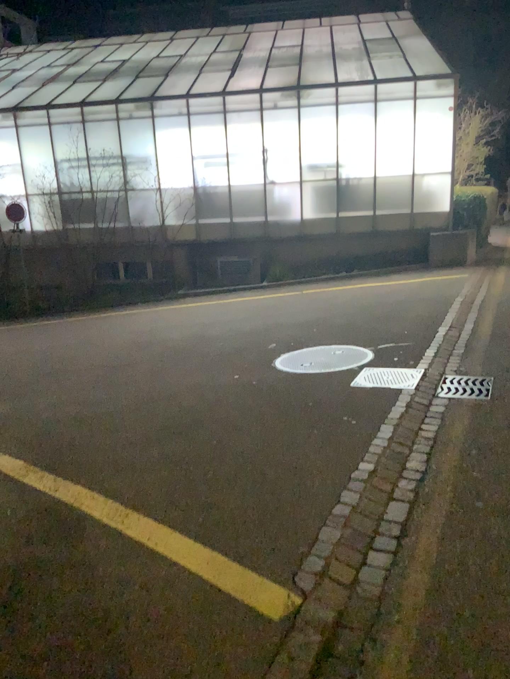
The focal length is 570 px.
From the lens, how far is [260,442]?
363 cm

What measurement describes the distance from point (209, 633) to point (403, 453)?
5.69ft

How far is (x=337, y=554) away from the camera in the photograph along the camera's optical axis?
8.01ft

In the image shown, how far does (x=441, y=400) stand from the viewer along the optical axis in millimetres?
4191

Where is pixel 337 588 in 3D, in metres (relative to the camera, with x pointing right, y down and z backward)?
(0.33, 1.01, -2.24)

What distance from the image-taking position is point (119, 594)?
225 centimetres

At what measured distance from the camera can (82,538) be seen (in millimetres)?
2691

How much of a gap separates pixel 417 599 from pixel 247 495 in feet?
3.44

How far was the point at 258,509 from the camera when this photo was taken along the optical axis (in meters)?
2.81

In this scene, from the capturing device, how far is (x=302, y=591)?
7.24ft

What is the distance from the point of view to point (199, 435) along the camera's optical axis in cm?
389

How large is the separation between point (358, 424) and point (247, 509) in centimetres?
124

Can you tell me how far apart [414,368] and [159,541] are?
2.99 m

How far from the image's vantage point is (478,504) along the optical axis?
2.77m

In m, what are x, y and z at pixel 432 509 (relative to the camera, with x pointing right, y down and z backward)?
(0.87, 0.87, -2.76)

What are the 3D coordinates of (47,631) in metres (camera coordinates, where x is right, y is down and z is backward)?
(-0.76, 1.10, -2.08)

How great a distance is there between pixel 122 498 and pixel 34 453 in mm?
1129
